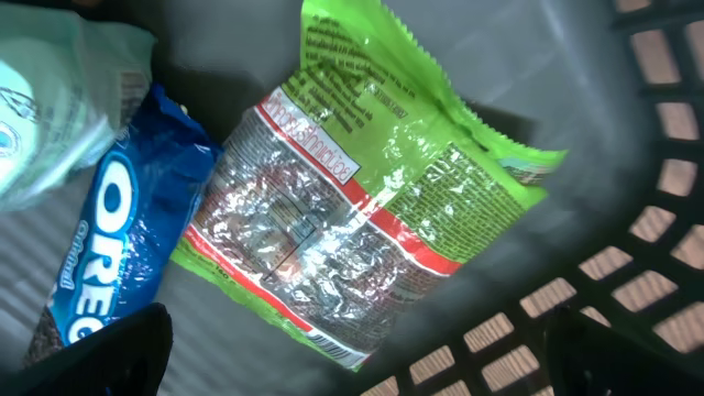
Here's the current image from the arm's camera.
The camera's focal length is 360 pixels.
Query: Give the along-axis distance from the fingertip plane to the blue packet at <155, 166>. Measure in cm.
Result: 6.7 centimeters
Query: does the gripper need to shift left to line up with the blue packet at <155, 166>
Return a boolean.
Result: True
